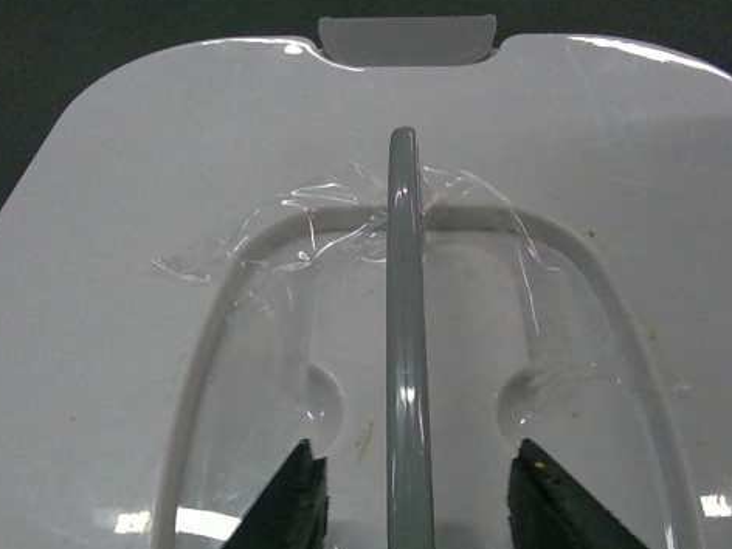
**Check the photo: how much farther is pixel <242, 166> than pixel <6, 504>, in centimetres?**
Relative to the camera, pixel <242, 166> is deeper than pixel <6, 504> by 7.2 cm.

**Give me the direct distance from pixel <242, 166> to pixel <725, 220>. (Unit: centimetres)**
Pixel <725, 220> lies at a distance from pixel <242, 166> of about 13.5 cm.

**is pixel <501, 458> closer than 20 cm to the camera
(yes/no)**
Yes

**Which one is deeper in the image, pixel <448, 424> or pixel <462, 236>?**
In terms of distance to the camera, between pixel <462, 236> and pixel <448, 424> the larger belongs to pixel <462, 236>.

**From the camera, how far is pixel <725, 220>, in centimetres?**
Pixel <725, 220> has a depth from the camera of 16.9 cm.

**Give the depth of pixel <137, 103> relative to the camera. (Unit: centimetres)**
In camera coordinates, pixel <137, 103> has a depth of 20.1 cm.

